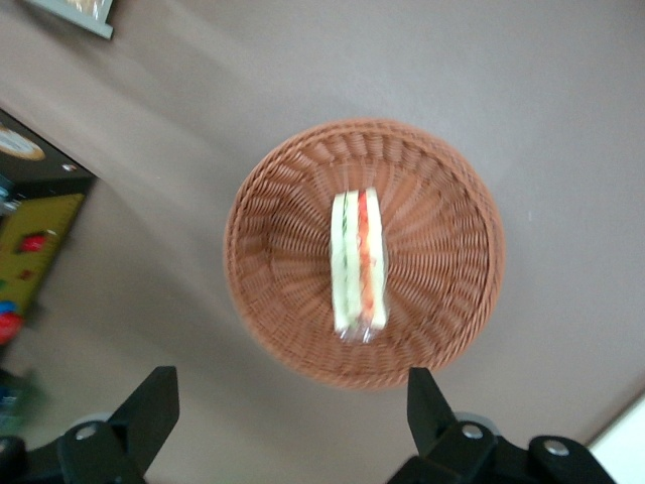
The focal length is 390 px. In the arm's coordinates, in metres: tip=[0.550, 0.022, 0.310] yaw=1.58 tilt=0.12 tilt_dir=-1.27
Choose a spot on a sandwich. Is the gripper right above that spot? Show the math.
Sandwich: pixel (359, 264)
Where the gripper would land: (339, 254)
Gap right in the picture: about 0.020 m
Gap up in the picture: about -0.007 m
Picture right, in the arm's axes = (cos(yaw), sin(yaw)) = (cos(1.58), sin(1.58)) = (-0.009, 1.000)
Picture up, in the arm's axes = (-sin(yaw), cos(yaw)) = (-1.000, -0.009)
Move = gap right * picture right + gap up * picture up = 0.020 * (-0.009, 1.000) + (-0.007) * (-1.000, -0.009) = (0.007, 0.020) m
New position = tip + move = (0.550, 0.022) + (0.007, 0.020) = (0.557, 0.042) m
Length of the move = sqrt(0.007^2 + 0.020^2) = 0.021 m
Lined up (within 0.02 m)? 0.021 >= 0.02, so no
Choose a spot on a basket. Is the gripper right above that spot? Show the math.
Basket: pixel (442, 323)
Where the gripper would land: (339, 254)
Gap right in the picture: about 0.113 m
Gap up in the picture: about -0.090 m
Picture right, in the arm's axes = (cos(yaw), sin(yaw)) = (cos(1.58), sin(1.58)) = (-0.009, 1.000)
Picture up, in the arm's axes = (-sin(yaw), cos(yaw)) = (-1.000, -0.009)
Move = gap right * picture right + gap up * picture up = 0.113 * (-0.009, 1.000) + (-0.090) * (-1.000, -0.009) = (0.089, 0.114) m
New position = tip + move = (0.550, 0.022) + (0.089, 0.114) = (0.639, 0.136) m
Length of the move = sqrt(0.089^2 + 0.114^2) = 0.145 m
Lined up (within 0.02 m)? 0.145 >= 0.02, so no
